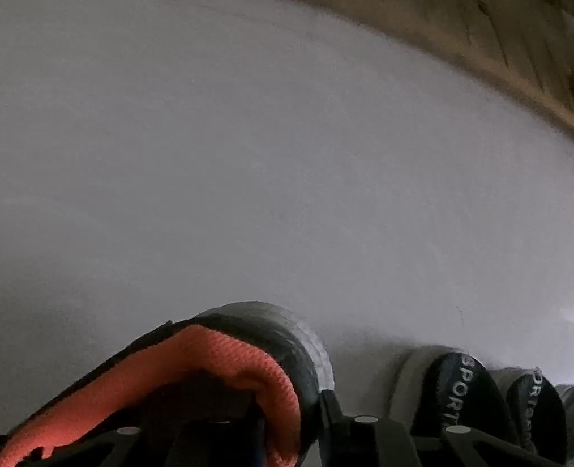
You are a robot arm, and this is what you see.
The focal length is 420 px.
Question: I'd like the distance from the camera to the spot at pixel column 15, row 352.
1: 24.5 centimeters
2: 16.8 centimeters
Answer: 1

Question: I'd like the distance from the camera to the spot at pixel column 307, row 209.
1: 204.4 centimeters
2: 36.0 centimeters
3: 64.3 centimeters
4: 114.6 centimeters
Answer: 2

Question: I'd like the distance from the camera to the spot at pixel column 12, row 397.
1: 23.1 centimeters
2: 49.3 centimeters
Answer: 1

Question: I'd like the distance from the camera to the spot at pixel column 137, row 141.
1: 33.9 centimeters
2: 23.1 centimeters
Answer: 1

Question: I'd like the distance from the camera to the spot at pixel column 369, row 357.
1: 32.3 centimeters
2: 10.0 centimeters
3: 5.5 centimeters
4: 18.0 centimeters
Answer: 1

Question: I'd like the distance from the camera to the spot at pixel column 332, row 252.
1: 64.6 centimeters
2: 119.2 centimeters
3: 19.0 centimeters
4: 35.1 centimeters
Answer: 4

